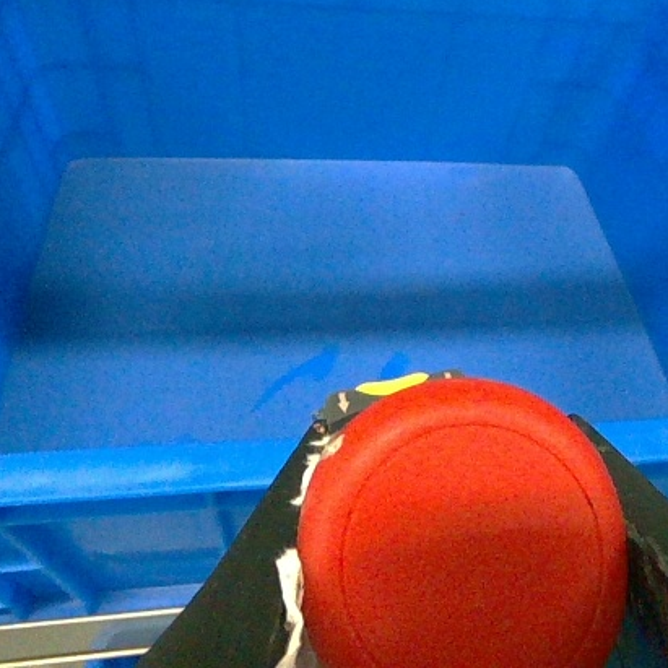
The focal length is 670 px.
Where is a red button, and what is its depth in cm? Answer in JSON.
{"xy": [462, 533], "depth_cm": 6.8}
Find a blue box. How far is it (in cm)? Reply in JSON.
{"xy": [184, 189], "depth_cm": 46.1}
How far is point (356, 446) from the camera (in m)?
0.069
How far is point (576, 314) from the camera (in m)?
0.449
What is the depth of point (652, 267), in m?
0.438
